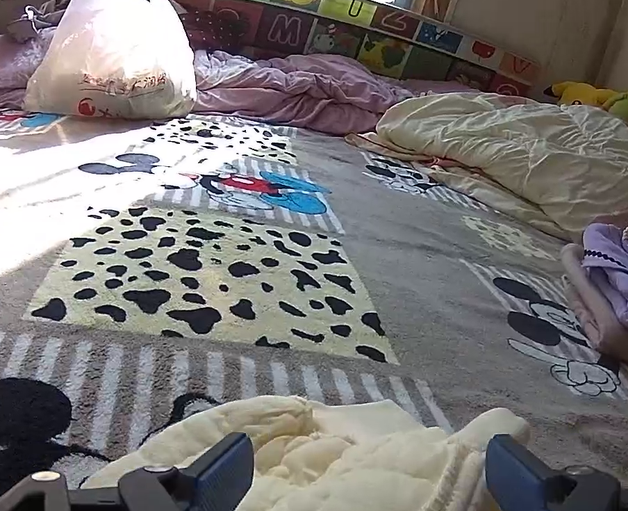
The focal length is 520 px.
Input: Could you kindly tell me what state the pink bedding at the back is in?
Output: Rumpled and unfolded.
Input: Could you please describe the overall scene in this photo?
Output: A large grey spread with cartoon and black-spotted panels covers the surface, with rumpled pink and cream bedding lying towards the back. A white plastic bag stands at the upper left, and folded fabric sits at the right edge. Two dark gripper fingers are visible at the bottom, by a piece of cream padded fabric.
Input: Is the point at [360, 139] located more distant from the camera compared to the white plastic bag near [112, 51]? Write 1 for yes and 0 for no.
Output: 1
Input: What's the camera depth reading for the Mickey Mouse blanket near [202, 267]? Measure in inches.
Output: 18.7 in
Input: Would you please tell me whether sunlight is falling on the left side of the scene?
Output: Yes, bright sunlight is falling on the left side.
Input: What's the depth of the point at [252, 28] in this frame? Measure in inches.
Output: 61.8 in
